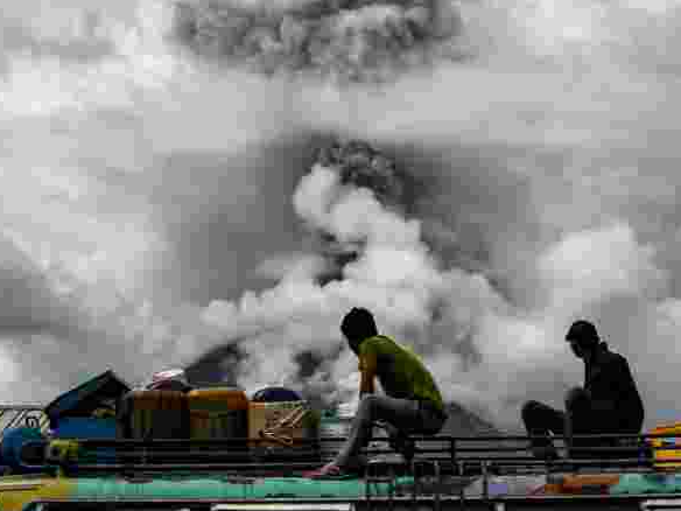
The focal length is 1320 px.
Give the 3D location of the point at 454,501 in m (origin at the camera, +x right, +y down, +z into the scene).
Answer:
(0.94, 2.03, 10.87)

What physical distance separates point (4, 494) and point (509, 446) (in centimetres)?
433

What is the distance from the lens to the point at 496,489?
10947 mm

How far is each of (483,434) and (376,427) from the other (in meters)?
0.98

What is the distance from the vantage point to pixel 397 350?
1188cm

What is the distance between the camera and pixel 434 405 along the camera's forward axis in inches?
469

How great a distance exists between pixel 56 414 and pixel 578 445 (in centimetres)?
513

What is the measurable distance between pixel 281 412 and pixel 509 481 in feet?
8.94

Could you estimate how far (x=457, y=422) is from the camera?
44.4 meters

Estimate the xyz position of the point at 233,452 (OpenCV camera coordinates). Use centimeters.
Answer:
(-93, 172, 1165)

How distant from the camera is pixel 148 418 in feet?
41.8

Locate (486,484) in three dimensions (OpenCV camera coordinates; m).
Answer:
(1.21, 1.90, 10.92)

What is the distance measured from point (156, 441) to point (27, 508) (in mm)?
1177

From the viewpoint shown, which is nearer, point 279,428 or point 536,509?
point 536,509

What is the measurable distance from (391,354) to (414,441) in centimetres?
82

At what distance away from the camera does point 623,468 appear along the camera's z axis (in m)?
11.5

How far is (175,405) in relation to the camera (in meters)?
12.8

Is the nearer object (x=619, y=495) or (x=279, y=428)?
(x=619, y=495)

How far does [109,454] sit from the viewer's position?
11785mm

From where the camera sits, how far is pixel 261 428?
1277 centimetres
